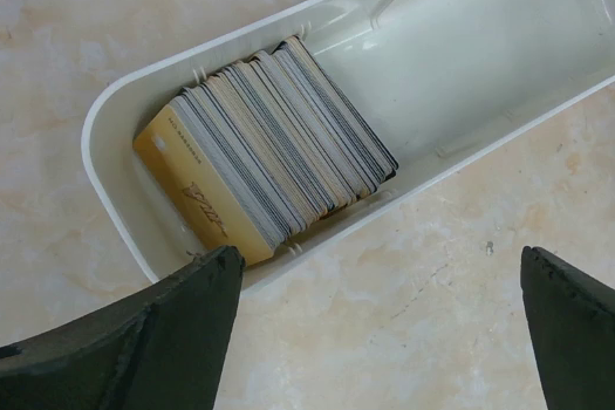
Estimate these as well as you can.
### If you stood in front of the camera facing into its lens, which hand would be on the side of the white tray seen at <476, 35>: left or right?
[1] left [2] right
1

### Which way should the white tray seen at <476, 35> slide to get farther from the centre of the photo, left or right?
[1] left [2] right
2

